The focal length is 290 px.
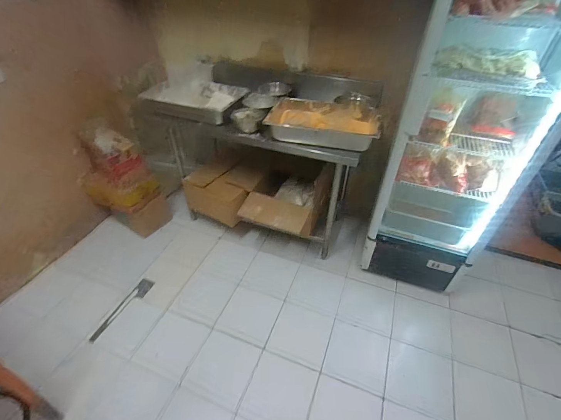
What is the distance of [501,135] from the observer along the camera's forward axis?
125.1 cm

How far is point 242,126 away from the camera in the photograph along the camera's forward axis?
1427mm

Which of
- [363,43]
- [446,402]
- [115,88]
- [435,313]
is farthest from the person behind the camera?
[115,88]

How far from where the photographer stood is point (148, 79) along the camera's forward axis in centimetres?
203.0

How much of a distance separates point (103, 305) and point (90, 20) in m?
1.876

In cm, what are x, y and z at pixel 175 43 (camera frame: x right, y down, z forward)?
(-66.6, -106.4, 186.8)

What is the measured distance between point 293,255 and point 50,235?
5.285 feet

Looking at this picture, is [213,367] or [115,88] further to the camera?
[115,88]

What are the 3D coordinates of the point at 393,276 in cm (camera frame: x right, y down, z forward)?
(68.3, 40.5, 177.6)

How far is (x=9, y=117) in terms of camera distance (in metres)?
1.718

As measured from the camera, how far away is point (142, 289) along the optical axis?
177.2cm

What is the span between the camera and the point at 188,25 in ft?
5.960

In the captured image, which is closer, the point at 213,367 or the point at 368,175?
the point at 213,367

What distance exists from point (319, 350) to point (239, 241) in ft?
2.942

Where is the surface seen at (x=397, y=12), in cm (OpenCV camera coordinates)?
(56.8, -96.0, 142.0)

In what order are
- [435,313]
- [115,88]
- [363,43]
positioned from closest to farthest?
[363,43]
[435,313]
[115,88]

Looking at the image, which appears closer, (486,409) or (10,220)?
(486,409)

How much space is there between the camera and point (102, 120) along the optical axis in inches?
79.54

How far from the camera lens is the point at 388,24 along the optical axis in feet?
4.828

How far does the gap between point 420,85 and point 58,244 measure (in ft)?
7.506

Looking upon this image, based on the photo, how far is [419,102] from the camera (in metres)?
1.141

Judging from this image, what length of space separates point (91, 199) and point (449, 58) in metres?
2.224

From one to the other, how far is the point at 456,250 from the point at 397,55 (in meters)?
1.067
